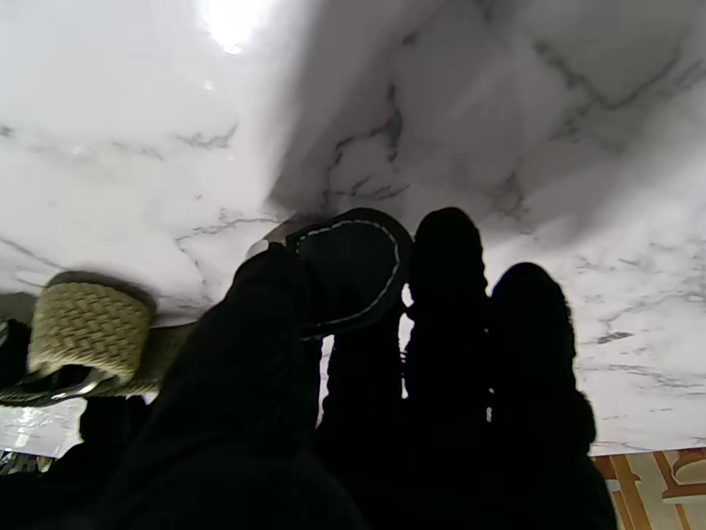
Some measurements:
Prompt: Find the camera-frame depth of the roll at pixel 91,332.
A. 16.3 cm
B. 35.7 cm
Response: A

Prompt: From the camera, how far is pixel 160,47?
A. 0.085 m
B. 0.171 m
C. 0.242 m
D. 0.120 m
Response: A

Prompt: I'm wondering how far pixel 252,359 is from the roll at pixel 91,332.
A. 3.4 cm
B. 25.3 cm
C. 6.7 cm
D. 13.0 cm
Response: D

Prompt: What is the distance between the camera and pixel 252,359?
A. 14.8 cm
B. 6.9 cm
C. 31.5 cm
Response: B

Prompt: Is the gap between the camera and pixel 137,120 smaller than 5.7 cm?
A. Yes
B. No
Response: B

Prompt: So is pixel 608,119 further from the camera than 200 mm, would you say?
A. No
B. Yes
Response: A

